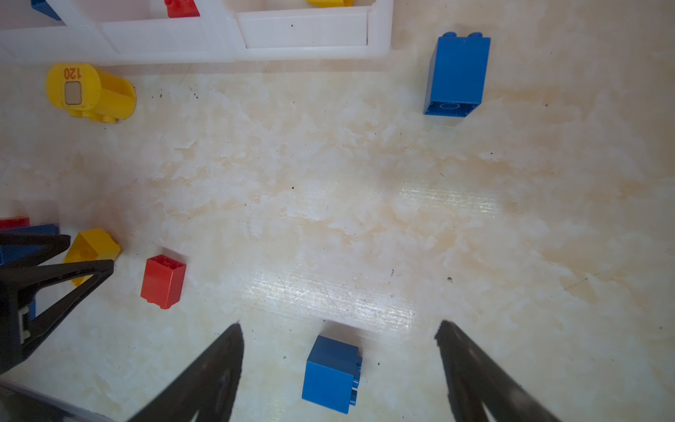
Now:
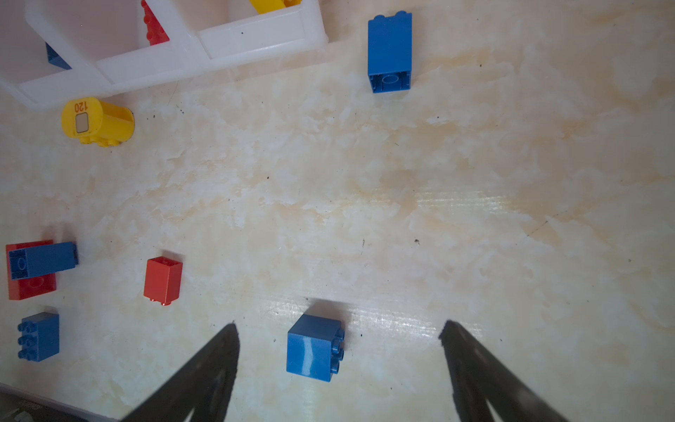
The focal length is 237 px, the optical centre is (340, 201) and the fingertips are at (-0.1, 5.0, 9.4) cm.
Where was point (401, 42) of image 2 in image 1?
[473, 69]
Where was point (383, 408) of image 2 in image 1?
out of view
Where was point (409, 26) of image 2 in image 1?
[485, 52]
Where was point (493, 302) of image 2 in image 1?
[519, 348]
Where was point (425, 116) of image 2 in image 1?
[477, 150]
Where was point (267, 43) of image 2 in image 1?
[320, 42]
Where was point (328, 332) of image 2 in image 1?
[348, 361]
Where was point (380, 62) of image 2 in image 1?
[446, 87]
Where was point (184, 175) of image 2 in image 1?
[193, 169]
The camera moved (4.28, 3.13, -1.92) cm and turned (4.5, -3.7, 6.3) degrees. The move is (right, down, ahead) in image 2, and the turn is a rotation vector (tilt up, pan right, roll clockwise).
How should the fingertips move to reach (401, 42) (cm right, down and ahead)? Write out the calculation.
In image 1: (473, 69)
Lens distortion: small
Without the rotation = (473, 69) rotated by (-4.5, 3.7, -6.3) degrees = (473, 74)
Parallax in x = 473 - 401 = 72 px
Pixels from centre = 473 - 340 = 133 px
Depth = (focal length · move right - pixels from centre · move ahead) / parallax = (237 · 4.28 - 133 · (-1.92)) / 72 = (1014.36 - (-255.36)) / 72 = 1269.72 / 72 = 17.6 cm
Right of the camera ≈ 4.5 cm
Down from the camera ≈ -11.1 cm
Offset = (right, down, depth) - fingertips = (4.5, -11.1, 17.6) - (-0.1, 5.0, 9.4) = (4.6, -16.1, 8.2) cm
Would the fingertips close on that exact spot? no
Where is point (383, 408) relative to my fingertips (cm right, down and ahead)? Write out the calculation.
In image 1: out of view, so can't triangulate
Estimated depth ≈ 20.8 cm
Right of the camera ≈ 3.8 cm
Down from the camera ≈ 17.1 cm
Offset = (right, down, depth) - fingertips = (3.8, 17.1, 20.8) - (-0.1, 5.0, 9.4) = (3.9, 12.1, 11.4) cm
Would the fingertips close on that exact spot? no
